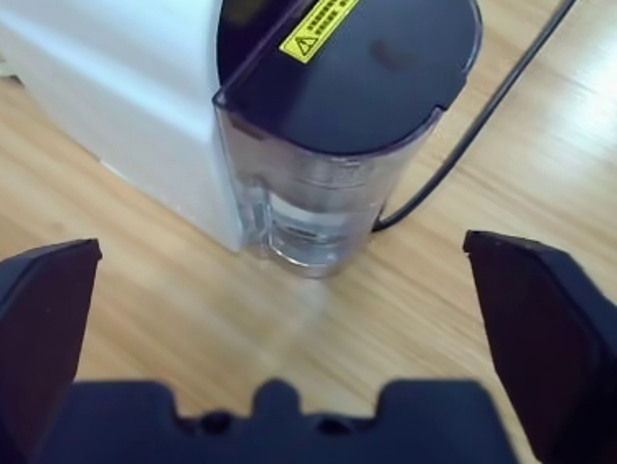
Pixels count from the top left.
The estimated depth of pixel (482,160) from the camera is 36.7 centimetres.
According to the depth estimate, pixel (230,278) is 32.5 centimetres from the camera.
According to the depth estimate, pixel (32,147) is 35.2 centimetres from the camera.
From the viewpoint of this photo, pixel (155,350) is 30.5 centimetres away.
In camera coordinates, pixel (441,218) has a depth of 34.9 centimetres.
